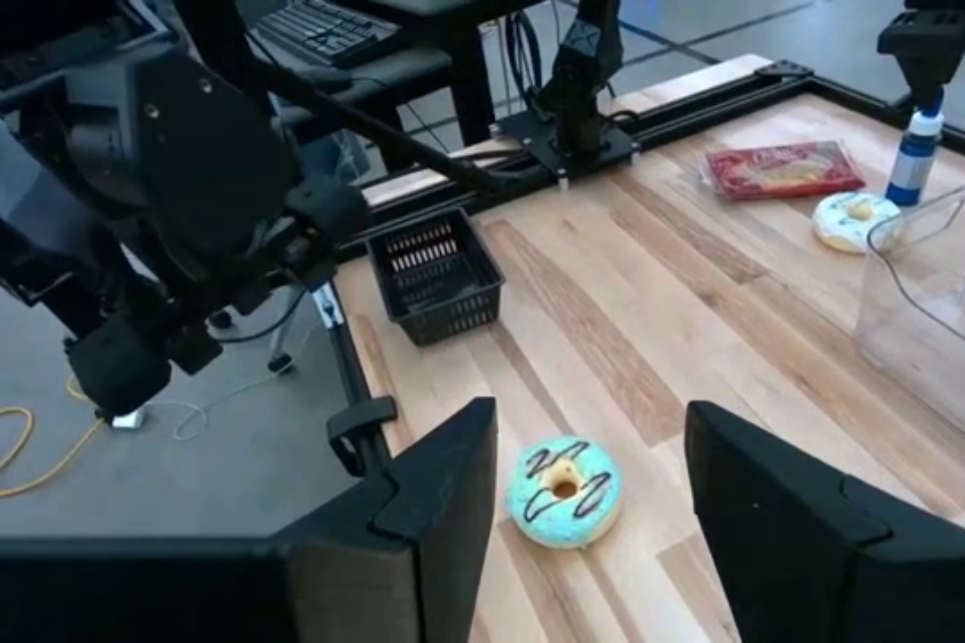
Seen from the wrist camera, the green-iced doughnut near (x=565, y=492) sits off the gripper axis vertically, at 19.8 centimetres down.
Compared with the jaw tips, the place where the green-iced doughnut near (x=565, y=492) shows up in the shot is lower.
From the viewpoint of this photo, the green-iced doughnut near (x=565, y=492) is 40.9 centimetres away.
